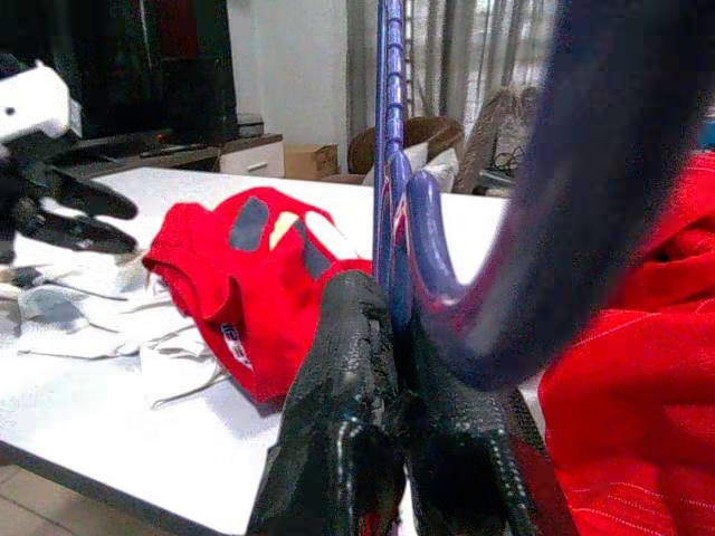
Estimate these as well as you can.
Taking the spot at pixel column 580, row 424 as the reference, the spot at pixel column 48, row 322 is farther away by 15.9 centimeters.
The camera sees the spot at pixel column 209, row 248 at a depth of 36.5 centimeters.
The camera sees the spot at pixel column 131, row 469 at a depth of 23.6 centimeters.
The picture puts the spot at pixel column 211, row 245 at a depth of 36.7 centimeters.
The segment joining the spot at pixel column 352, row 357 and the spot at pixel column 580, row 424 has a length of 17.0 centimeters.
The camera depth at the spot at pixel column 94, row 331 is 33.9 centimeters.
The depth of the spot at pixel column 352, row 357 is 6.4 centimeters.
